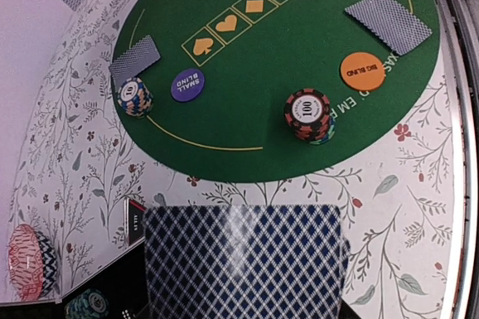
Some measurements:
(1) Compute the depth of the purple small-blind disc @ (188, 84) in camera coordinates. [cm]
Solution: 33.5 cm
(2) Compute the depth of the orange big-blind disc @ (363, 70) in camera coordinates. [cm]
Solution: 27.3 cm
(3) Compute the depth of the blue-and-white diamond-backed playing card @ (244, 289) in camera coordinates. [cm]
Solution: 7.7 cm
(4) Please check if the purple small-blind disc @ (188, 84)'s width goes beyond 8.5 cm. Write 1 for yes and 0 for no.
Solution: 0
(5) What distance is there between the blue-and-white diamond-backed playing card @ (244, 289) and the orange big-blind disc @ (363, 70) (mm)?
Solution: 273 mm
